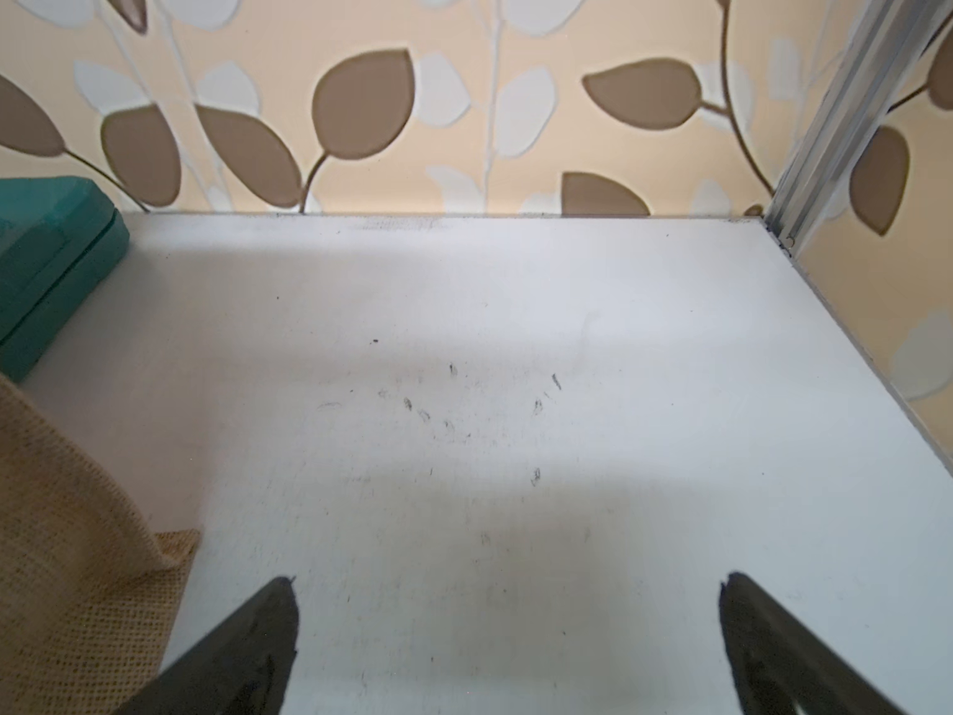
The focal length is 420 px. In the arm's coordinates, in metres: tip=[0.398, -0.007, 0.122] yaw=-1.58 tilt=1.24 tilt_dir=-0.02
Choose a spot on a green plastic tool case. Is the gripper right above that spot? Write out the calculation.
Green plastic tool case: at (8, 246)
Going straight down, the gripper lands at: (498, 695)
Offset right in the image ≈ -0.322 m
Offset up in the image ≈ 0.209 m
Image right, in the arm's axes = (cos(yaw), sin(yaw)) = (cos(-1.58), sin(-1.58)) = (-0.009, -1.000)
Image up, in the arm's axes = (-sin(yaw), cos(yaw)) = (1.000, -0.009)
Move = offset right × image right + offset up × image up = -0.322 × (-0.009, -1.000) + 0.209 × (1.000, -0.009) = (0.212, 0.320) m
New position = tip + move = (0.398, -0.007) + (0.212, 0.320) = (0.610, 0.313) m
Distance to move = √(0.212² + 0.320²) = 0.384 m
Lined up (within 0.02 m)? 0.384 ≥ 0.02, so no
